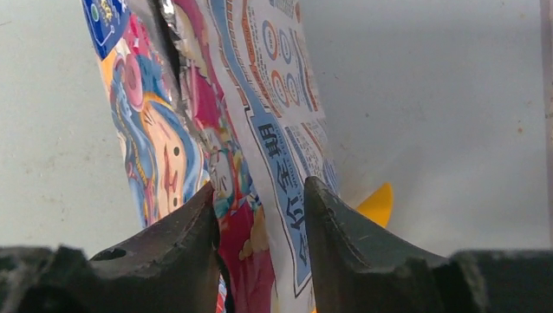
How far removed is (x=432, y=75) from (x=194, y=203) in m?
0.423

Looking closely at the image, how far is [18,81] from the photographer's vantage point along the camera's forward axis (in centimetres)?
36.7

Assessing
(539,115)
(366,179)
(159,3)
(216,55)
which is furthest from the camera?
(539,115)

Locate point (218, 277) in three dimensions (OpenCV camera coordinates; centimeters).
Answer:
(-1.9, 3.9, 12.4)

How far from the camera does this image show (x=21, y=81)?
1.206 feet

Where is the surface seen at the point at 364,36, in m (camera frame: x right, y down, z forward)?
(0.104, -0.142, 0.437)

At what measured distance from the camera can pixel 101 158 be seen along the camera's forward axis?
38.7 cm

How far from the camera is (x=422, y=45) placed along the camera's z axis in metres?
0.453

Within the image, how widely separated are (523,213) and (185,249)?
1.757 feet

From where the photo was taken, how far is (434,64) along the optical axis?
0.457 meters

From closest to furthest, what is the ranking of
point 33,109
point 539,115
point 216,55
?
point 216,55 < point 33,109 < point 539,115

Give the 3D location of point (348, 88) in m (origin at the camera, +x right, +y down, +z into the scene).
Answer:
(0.084, -0.080, 0.436)

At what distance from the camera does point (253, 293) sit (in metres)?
0.144

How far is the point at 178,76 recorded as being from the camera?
130 millimetres

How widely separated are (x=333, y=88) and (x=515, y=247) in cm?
31.6

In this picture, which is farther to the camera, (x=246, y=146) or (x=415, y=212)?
(x=415, y=212)

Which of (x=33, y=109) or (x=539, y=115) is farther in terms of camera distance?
(x=539, y=115)

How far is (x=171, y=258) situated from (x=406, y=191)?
0.423 metres

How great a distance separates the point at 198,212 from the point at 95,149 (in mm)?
329

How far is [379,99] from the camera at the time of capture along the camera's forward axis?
0.444 meters

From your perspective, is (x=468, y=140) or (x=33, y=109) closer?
(x=33, y=109)

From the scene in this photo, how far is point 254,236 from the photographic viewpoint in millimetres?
147

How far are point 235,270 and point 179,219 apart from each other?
0.046 m
